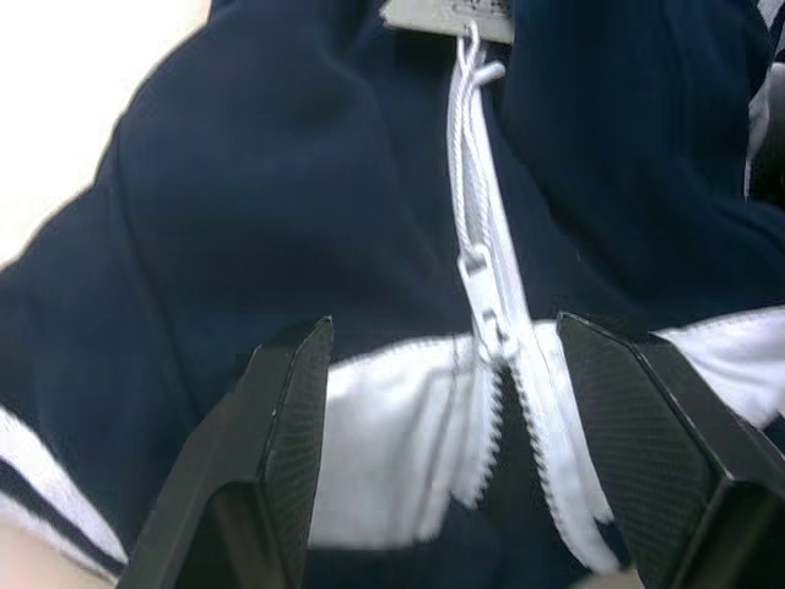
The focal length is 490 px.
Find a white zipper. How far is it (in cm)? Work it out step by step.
Pixel: (488, 270)
Edge pixels: (456, 61), (569, 549)
Apparent span = sqrt((569 - 456)**2 + (549 - 61)**2) = 501 px
Actual span ~ 13.8 cm
Depth = focal length * actual span / apparent span = 490 * 13.8 / 501 = 13.5 cm
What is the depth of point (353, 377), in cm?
11.6
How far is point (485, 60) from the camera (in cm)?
14.1
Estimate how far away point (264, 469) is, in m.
0.060
